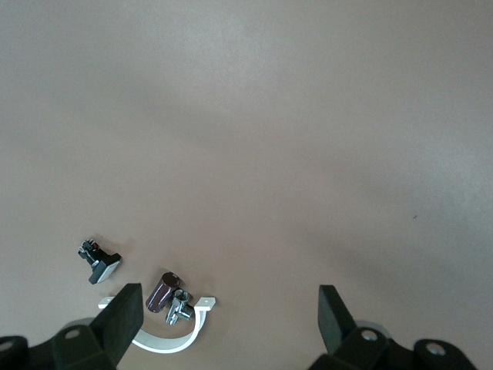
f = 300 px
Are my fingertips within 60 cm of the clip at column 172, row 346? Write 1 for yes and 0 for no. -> 1
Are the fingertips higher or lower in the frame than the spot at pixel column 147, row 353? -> higher
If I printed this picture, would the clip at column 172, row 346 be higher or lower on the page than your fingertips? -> lower
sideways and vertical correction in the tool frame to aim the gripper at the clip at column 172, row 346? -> 11.6 cm left, 22.3 cm down
